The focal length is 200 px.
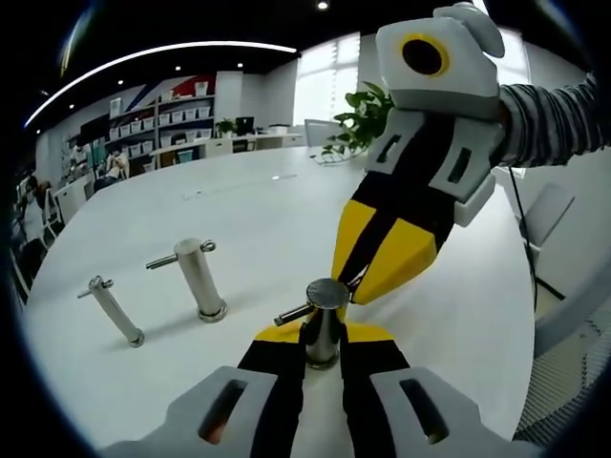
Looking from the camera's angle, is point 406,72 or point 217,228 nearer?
point 406,72

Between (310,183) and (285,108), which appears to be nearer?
(310,183)

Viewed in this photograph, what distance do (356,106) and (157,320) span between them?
918mm

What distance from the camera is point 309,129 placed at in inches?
49.82

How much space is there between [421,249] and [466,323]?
0.132m

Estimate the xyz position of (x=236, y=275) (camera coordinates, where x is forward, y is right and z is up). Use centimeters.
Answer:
(18.4, -8.0, -4.0)

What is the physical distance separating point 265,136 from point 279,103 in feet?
6.464

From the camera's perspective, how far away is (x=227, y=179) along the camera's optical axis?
48.1 cm

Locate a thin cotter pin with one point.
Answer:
(291, 313)

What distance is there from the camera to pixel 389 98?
0.644 metres

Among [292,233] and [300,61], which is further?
[300,61]

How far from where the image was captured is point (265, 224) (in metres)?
0.276

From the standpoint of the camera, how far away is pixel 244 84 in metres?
4.056

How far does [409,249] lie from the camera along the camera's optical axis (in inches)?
3.30

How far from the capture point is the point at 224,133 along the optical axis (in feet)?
8.910

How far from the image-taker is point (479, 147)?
73mm

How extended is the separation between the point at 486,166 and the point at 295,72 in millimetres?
4917

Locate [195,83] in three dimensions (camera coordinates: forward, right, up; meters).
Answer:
(3.266, -3.051, 3.732)
